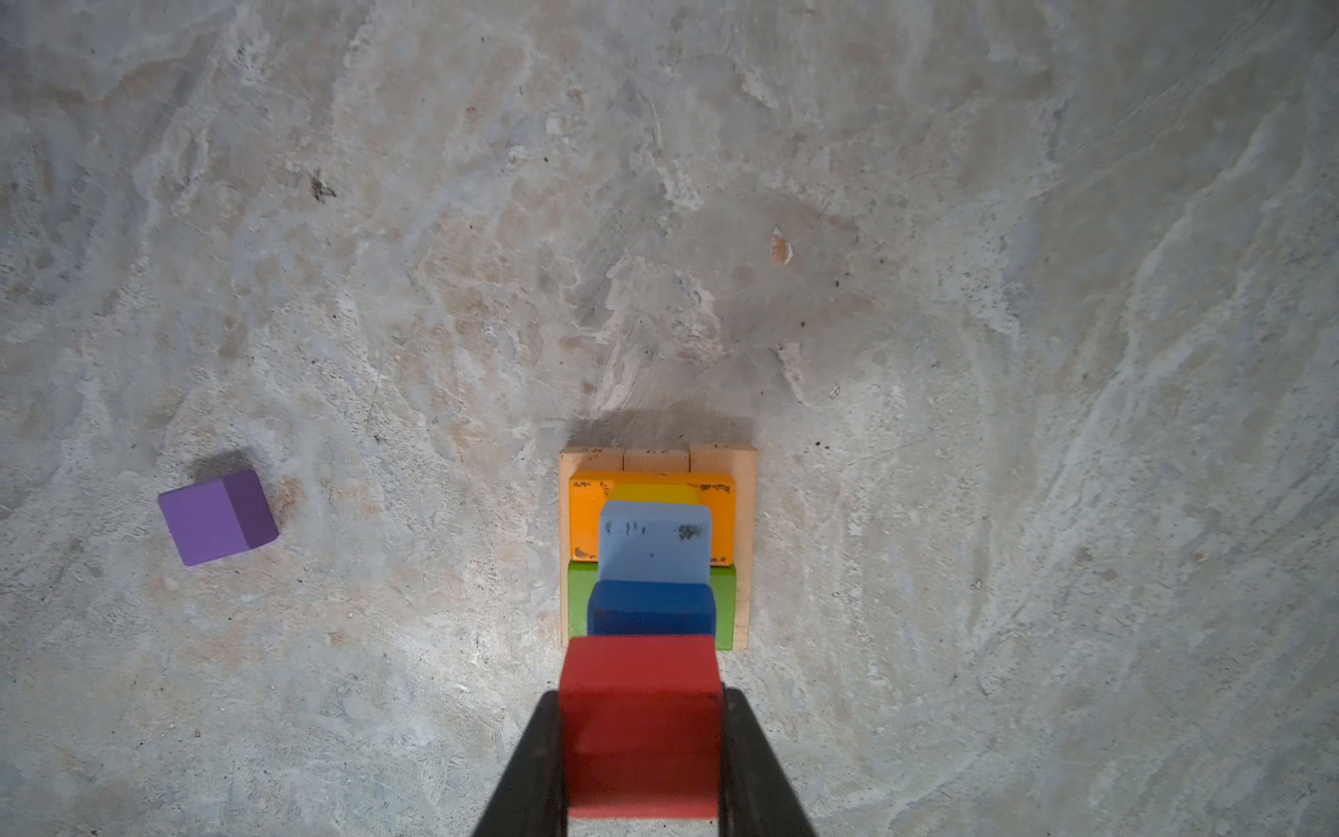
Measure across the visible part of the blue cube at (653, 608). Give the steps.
Physical size ~ 3.0 cm
Endpoints: (587, 608), (715, 608)
Size in the image = 715 - 587 = 128 px
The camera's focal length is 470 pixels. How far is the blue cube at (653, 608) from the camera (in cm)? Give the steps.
Distance from the camera = focal length * physical size / size in the image = 470 * 3.0 / 128 = 11.0 cm
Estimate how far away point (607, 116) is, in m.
0.171
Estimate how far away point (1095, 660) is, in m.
0.195
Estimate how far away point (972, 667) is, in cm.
19.8
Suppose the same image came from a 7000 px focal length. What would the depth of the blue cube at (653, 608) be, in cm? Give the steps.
Distance from the camera = focal length * physical size / size in the image = 7000 * 3.0 / 128 = 164.1 cm
